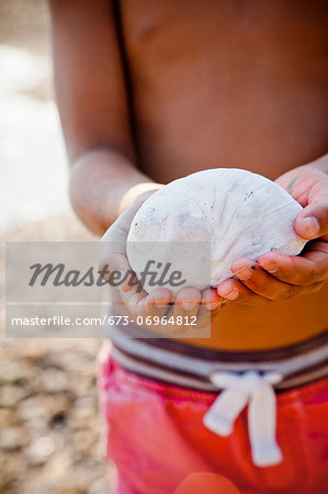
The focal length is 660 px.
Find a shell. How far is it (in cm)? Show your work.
Pixel: (213, 225)
Edges: (127, 243), (301, 208)
Span in the image = √((301 - 127)² + (243 - 208)²) = 177 px
Real span ≈ 11.7 cm
Distance = focal length × real span / span in the image = 660 × 11.7 / 177 = 43.6 cm
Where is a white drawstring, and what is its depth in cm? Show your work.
Pixel: (257, 411)
Edges: (229, 372), (272, 464)
Span in the image = √((272 - 229)² + (464 - 372)²) = 102 px
Real span ≈ 8.2 cm
Distance = focal length × real span / span in the image = 660 × 8.2 / 102 = 53.1 cm
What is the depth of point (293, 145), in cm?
54.7
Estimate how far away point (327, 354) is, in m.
0.539
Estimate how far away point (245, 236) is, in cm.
43.0
